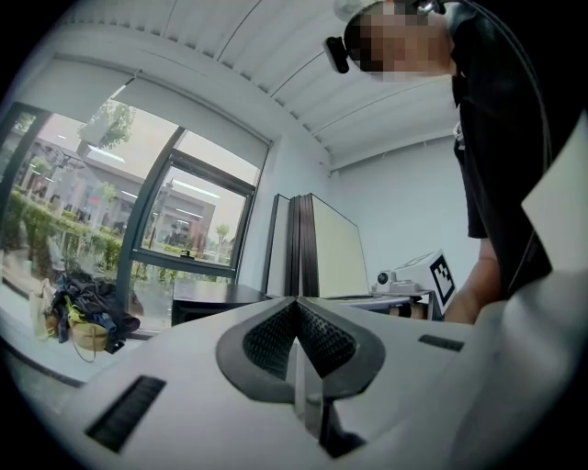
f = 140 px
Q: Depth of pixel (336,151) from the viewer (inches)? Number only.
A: 72.1
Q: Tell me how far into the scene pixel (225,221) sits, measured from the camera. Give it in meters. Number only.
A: 1.203
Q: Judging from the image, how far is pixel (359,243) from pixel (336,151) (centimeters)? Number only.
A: 137.3
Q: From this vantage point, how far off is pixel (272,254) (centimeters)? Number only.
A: 101.9
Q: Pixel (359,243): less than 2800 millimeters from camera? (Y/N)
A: Y
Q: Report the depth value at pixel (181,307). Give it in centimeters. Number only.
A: 28.2
